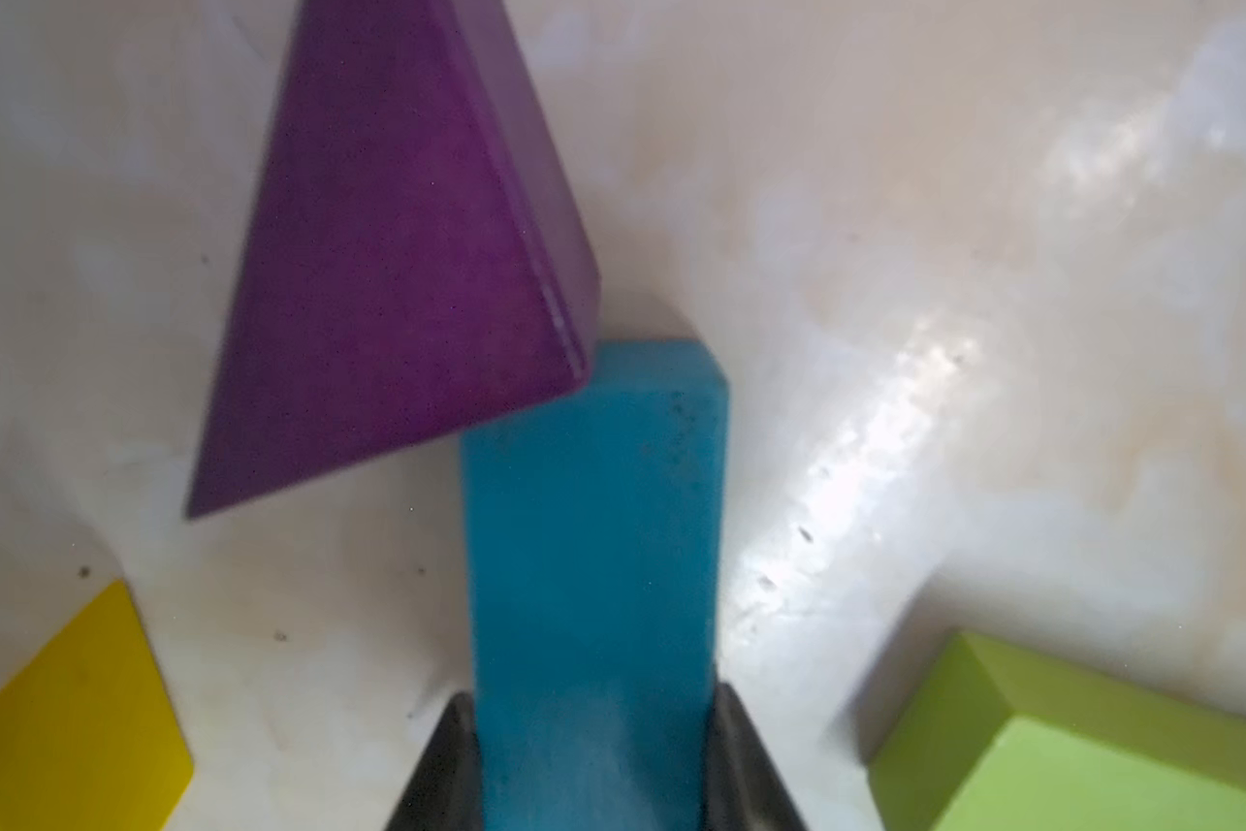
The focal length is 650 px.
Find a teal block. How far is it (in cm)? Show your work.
Pixel: (588, 476)
Edge pixels: (474, 650), (713, 650)
Size in pixels = 713 - 474 = 239 px
Real size ≈ 2.9 cm
Depth = focal length · real size / size in pixels = 650 · 2.9 / 239 = 7.9 cm
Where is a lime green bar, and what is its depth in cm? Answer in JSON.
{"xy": [1072, 795], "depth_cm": 8.5}
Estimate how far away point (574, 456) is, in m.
0.072
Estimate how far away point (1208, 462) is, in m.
0.084
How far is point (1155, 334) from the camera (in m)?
0.079
